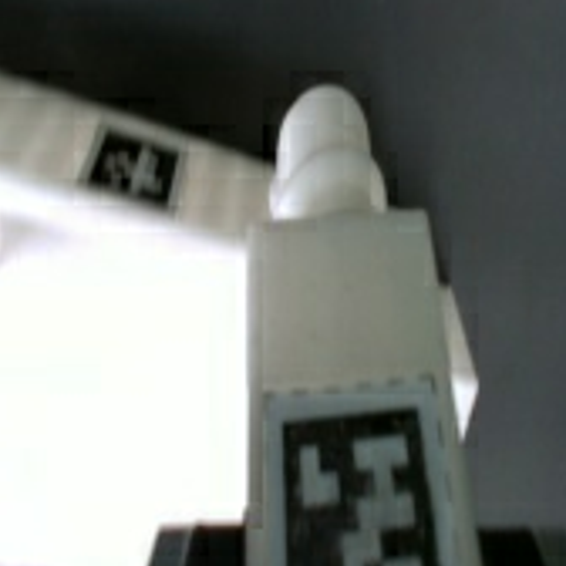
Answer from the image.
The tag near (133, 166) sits 15 centimetres from the camera.
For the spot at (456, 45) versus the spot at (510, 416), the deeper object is the spot at (510, 416).
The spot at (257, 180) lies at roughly 16 centimetres from the camera.
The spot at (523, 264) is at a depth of 18 centimetres.
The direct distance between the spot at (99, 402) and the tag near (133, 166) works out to 6 centimetres.
